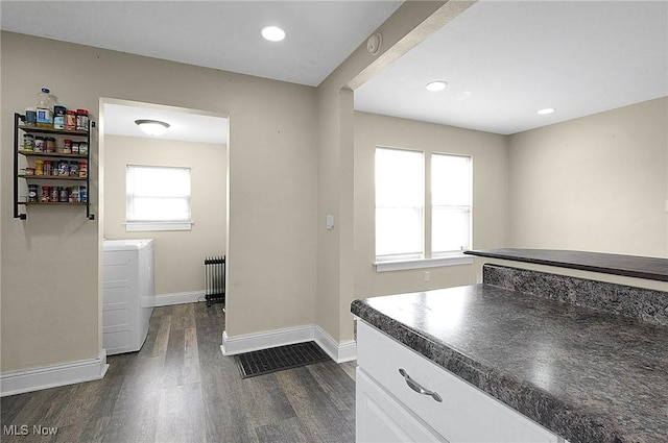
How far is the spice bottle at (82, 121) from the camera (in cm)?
233.8
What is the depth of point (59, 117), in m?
2.25
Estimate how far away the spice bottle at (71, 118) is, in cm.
229.7
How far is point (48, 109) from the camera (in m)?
2.24
